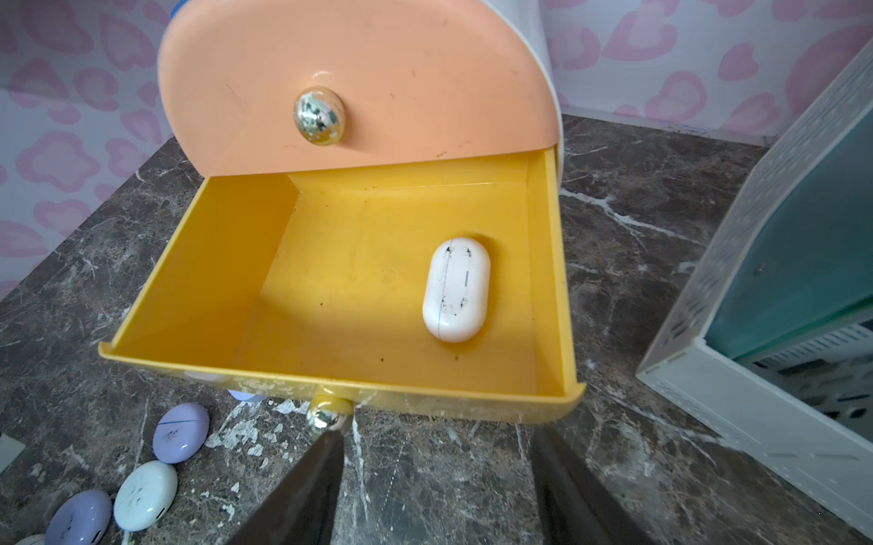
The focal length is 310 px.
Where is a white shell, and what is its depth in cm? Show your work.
Location: (147, 492)
Endpoints: (125, 479), (164, 513)
Apparent size = √((164 - 125)² + (513 - 479)²) = 52 px
Physical size ≈ 4.8 cm
Distance from the camera = focal length · physical size / apparent size = 310 · 4.8 / 52 = 28.6 cm
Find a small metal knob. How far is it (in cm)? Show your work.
Location: (319, 110)
Endpoints: (294, 116), (345, 116)
Apparent size = 345 - 294 = 51 px
Physical size ≈ 2.2 cm
Distance from the camera = focal length · physical size / apparent size = 310 · 2.2 / 51 = 13.4 cm
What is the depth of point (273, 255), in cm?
25.1
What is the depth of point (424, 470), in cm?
25.5
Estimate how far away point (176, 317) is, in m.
0.178
